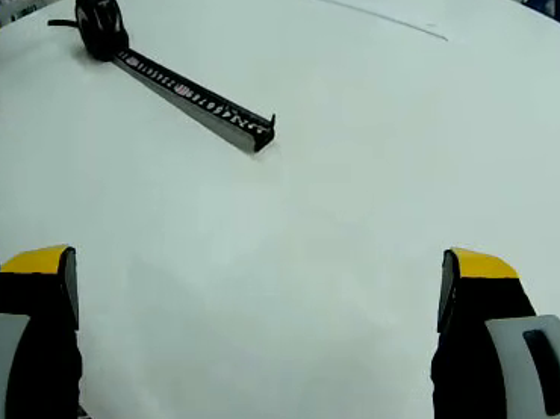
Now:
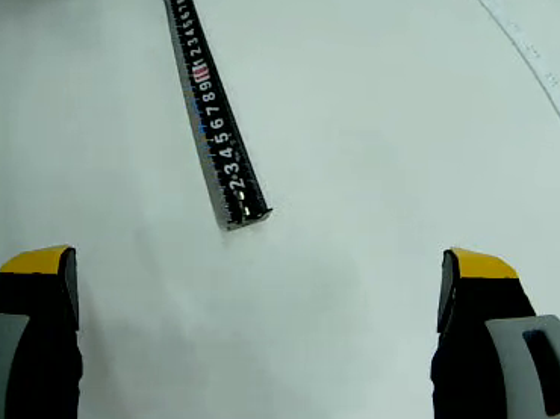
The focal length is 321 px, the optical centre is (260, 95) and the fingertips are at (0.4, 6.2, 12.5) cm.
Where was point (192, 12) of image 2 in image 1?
[153, 68]
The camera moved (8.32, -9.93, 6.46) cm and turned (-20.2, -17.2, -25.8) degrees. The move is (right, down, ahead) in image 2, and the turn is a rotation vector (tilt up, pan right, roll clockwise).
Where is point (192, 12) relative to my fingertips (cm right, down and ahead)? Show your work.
Match in image 1: (153, 68)
Lens distortion: small
Corrected for the turn = (153, 68) rotated by (20.2, 17.2, 25.8) degrees = (295, -74)
Disparity in x = 295 - 192 = 103 px
Pixels from centre = 295 - 260 = 35 px
Depth = (focal length · move right - pixels from centre · move ahead) / disparity = (321 · 8.32 - 35 · 6.46) / 103 = (2670.72 - 226.1) / 103 = 2444.62 / 103 = 23.7 cm
Right of the camera ≈ -5.2 cm
Down from the camera ≈ -6.4 cm
From the fingertips = (right, down, depth) - fingertips = (-5.2, -6.4, 23.7) - (0.4, 6.2, 12.5) = (-5.6, -12.6, 11.2) cm
Would the fingertips close on that exact spot? no
